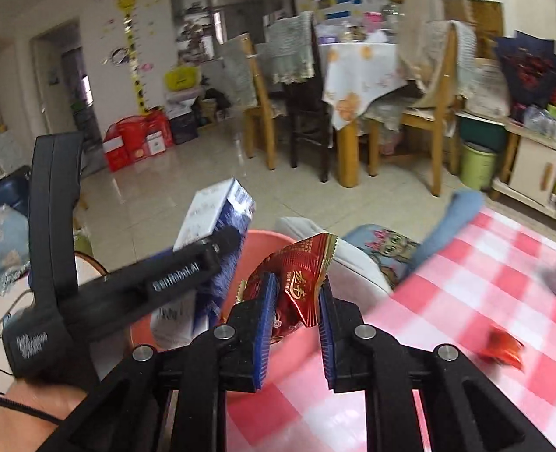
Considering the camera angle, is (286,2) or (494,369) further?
(286,2)

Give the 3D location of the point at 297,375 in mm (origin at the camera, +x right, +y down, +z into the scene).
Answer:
(17, 152, 243)

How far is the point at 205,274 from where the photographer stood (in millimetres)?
128

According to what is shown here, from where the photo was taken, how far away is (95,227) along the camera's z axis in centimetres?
157.0

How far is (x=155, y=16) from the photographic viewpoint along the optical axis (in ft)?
7.23

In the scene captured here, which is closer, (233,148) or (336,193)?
(336,193)

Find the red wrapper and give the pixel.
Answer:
[297,273]

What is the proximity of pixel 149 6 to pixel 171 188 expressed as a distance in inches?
95.27

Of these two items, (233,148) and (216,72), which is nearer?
(233,148)

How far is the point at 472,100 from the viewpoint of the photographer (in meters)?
1.08

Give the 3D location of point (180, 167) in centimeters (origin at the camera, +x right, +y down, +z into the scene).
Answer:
(-84.9, -49.2, 217.9)

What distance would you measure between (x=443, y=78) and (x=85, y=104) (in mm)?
3685

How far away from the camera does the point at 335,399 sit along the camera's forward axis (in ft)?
0.70

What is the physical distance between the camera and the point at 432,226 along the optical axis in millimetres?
1079

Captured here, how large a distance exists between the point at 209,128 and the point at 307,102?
6.889ft

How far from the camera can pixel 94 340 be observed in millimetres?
83

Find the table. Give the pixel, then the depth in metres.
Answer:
[494, 317], 0.235 metres

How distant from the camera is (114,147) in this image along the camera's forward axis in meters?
2.37

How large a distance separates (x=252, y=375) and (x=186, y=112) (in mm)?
3193
